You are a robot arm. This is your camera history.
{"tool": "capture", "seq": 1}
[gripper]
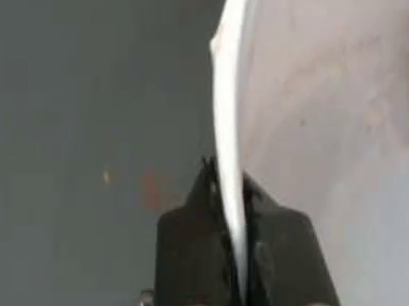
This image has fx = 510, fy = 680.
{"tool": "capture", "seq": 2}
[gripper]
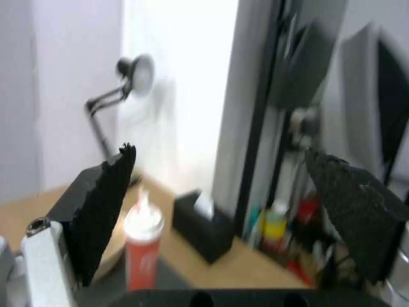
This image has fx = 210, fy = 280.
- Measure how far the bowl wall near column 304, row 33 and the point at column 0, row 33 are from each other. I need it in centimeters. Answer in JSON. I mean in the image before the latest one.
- {"result_cm": 13.4}
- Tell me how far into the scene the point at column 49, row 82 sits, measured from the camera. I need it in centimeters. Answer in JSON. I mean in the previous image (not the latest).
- {"result_cm": 21.8}
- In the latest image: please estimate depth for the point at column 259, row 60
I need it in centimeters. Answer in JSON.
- {"result_cm": 91.5}
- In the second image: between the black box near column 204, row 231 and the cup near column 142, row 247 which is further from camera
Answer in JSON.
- {"result": "black box"}
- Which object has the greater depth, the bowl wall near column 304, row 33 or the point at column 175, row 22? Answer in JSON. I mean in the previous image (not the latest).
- {"result": "point at column 175, row 22"}
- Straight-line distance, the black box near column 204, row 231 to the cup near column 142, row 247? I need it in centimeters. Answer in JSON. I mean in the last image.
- {"result_cm": 26.7}
